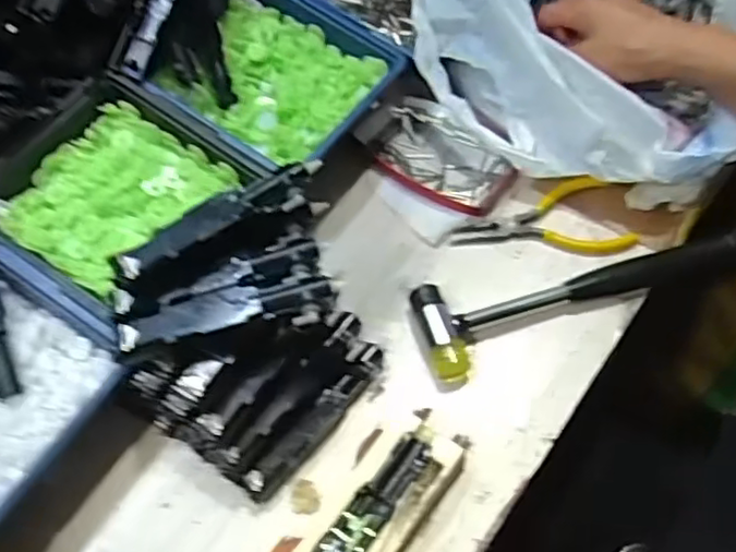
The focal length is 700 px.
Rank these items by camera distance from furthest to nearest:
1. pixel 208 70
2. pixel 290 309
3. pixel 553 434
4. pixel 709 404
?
pixel 709 404
pixel 208 70
pixel 553 434
pixel 290 309

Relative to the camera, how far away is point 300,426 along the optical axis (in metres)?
0.428

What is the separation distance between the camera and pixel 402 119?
22.54 inches

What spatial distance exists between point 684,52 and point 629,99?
0.042 m

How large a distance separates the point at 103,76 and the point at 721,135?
16.85 inches

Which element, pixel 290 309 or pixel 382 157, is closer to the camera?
pixel 290 309

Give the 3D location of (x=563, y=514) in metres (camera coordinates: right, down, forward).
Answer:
(0.139, 0.170, 0.507)

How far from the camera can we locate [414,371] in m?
0.461

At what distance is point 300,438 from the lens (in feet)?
1.395

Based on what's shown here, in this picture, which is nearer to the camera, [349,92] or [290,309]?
[290,309]

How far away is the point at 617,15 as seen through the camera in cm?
48.4

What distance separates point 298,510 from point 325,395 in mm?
70

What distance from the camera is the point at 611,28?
0.479 m

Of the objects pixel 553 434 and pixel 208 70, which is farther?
pixel 208 70

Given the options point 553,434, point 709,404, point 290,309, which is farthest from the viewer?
point 709,404

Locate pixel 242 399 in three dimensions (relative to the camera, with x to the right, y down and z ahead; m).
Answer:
(-0.072, 0.071, 0.403)

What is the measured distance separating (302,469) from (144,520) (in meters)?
0.099

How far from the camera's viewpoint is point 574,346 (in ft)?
1.538

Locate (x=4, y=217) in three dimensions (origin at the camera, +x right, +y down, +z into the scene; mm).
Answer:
(-241, -39, 461)

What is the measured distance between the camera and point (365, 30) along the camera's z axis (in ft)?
1.813

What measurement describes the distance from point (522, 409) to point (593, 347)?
6.5 cm

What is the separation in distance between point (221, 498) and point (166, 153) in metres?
0.237

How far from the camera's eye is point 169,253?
0.379 meters
